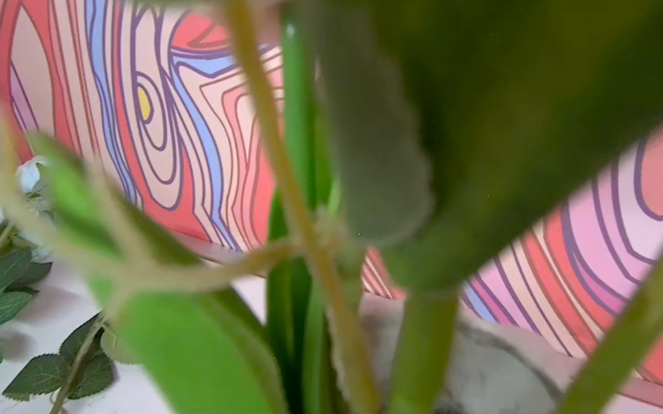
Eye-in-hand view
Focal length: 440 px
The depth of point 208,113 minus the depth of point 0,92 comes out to -13.5 cm.
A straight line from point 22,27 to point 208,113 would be 23.2 cm long.
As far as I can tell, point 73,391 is 36.3 cm from the camera.
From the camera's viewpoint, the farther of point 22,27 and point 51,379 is point 22,27.
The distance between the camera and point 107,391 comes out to 36.4 cm.
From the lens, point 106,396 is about 36.0 cm away.
